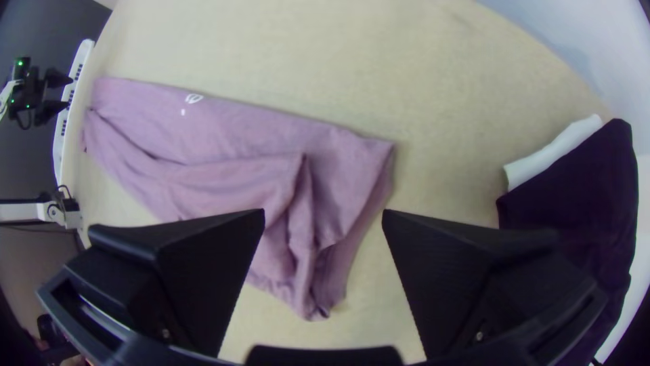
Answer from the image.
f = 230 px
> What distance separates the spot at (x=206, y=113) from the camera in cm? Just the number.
23.3
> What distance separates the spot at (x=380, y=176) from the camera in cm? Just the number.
18.8
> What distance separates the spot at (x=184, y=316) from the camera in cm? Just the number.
4.7
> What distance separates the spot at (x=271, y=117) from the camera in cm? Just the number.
20.9
